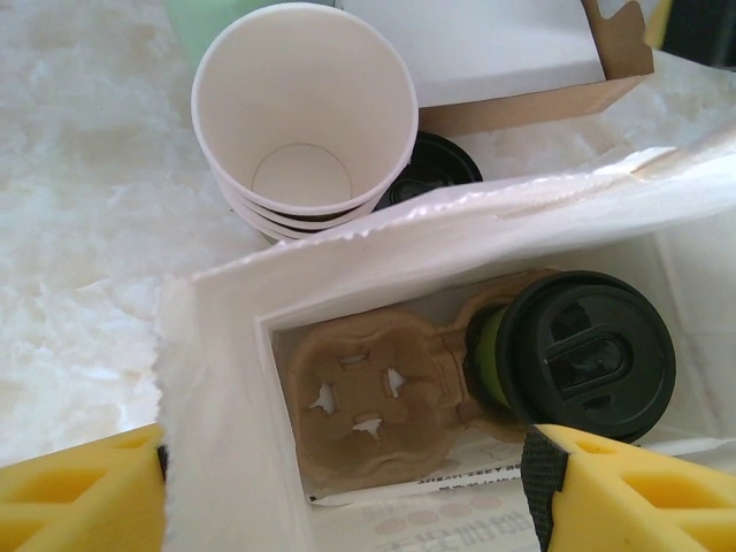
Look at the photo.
- the takeout coffee at <587, 354> distance from viewpoint: 21.7 cm
- the brown cardboard carrier at <374, 391> depth: 29.8 cm
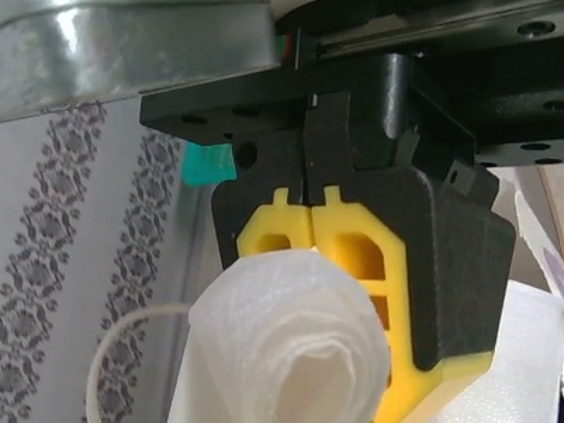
- the spot at <554, 273> distance from viewpoint: 23.4 cm
- the spot at <346, 33> depth: 11.4 cm
